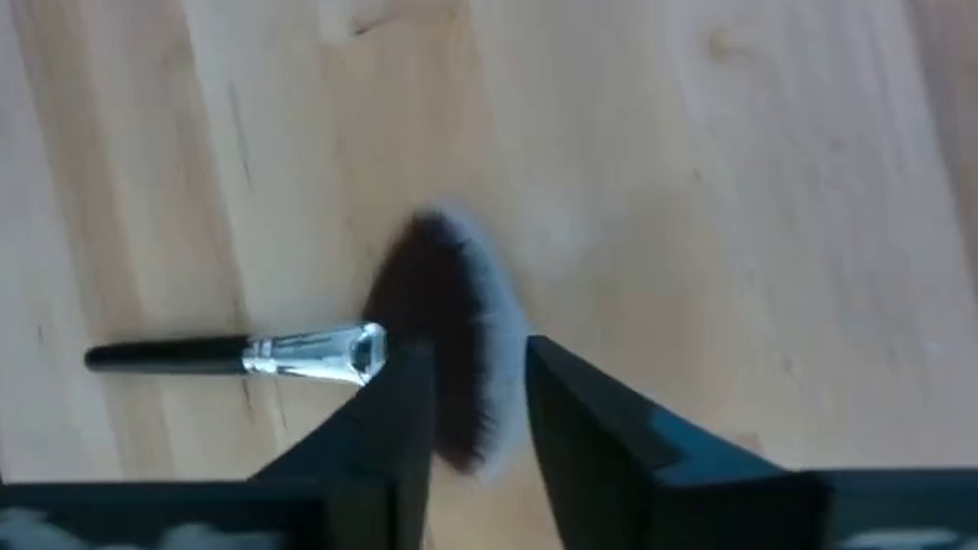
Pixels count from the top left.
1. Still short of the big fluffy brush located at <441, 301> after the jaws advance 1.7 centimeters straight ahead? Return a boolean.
true
